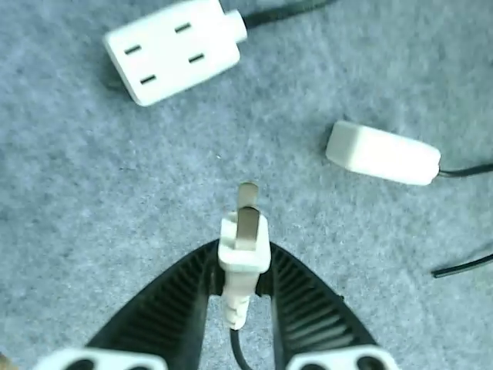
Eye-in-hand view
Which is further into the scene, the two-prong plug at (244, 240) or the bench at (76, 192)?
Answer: The bench
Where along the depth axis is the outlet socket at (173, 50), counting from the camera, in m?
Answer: About 0.135 meters
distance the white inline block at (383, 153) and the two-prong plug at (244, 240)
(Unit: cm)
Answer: About 8.4 centimeters
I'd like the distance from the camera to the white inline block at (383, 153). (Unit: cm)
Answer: About 15.8 centimeters
